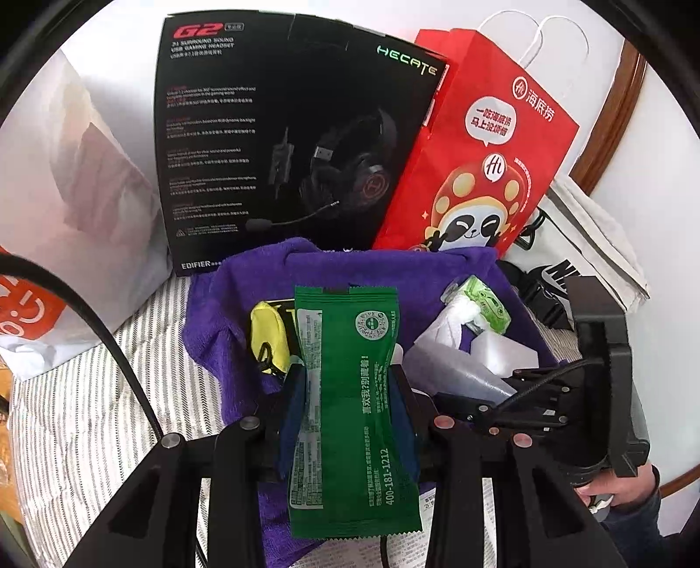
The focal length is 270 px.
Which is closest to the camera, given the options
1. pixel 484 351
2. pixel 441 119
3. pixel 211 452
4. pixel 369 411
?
pixel 211 452

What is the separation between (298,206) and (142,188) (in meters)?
0.136

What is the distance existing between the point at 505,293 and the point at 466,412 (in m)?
0.205

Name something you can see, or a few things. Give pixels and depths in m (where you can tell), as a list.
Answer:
- green snack packet (350, 393): 0.114 m
- red paper bag (486, 162): 0.222 m
- purple towel (228, 323): 0.172 m
- black headset box (285, 144): 0.167 m
- white plastic bag (66, 210)
- white Nike bag (582, 245)

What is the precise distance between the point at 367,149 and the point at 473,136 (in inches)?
4.22

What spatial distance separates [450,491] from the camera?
0.050m

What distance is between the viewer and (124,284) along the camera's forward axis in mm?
163

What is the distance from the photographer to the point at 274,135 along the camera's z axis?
15.8cm

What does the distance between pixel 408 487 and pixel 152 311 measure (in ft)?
0.784

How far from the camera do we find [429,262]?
28.7cm

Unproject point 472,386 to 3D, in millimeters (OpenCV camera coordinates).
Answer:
(96, 64, 181)

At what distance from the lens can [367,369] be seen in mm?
121

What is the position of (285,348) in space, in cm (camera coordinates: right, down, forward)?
(-4.0, 3.1, 17.7)

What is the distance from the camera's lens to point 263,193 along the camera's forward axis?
0.638 feet

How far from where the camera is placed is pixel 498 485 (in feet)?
0.199

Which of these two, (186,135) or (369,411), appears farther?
(186,135)

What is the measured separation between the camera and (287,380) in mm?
103
